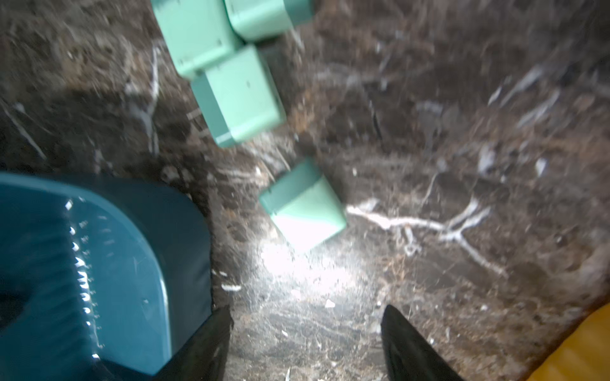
real distance pixel (451, 341) to the plugs at (240, 96) = 0.223m.
distance from camera to the plugs at (240, 96) = 0.125m.
Distance (pixel (491, 189), pixel (321, 229)) = 0.112m.
pixel (270, 83) observed depth = 0.128m.
pixel (261, 104) depth (from camera) = 0.125m.
